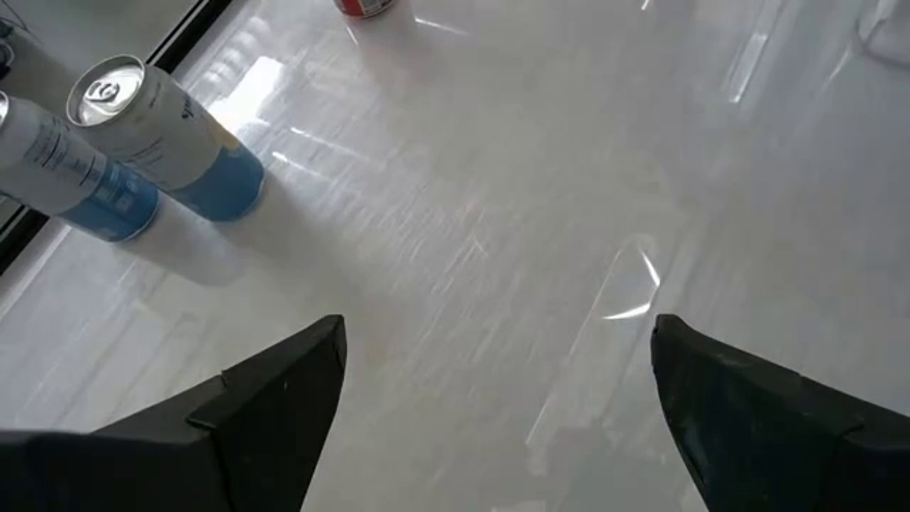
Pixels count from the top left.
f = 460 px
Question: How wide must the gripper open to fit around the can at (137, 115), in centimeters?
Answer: 6.0 cm

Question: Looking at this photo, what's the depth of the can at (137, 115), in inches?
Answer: 10.8 in

